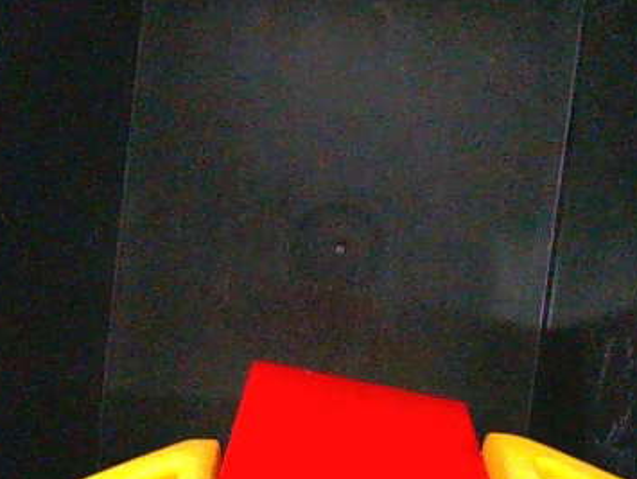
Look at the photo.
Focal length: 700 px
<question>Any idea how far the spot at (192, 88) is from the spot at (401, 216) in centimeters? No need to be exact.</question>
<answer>5 cm</answer>
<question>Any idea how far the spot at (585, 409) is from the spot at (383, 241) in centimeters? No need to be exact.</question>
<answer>6 cm</answer>
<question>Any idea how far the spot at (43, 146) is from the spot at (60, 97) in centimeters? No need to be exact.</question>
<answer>1 cm</answer>
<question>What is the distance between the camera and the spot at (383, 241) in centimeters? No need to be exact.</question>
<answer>16 cm</answer>
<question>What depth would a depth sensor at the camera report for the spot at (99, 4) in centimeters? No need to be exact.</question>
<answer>13 cm</answer>
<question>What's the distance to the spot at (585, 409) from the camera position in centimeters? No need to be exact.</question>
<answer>13 cm</answer>
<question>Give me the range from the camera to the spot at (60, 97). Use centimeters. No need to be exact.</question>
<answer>11 cm</answer>
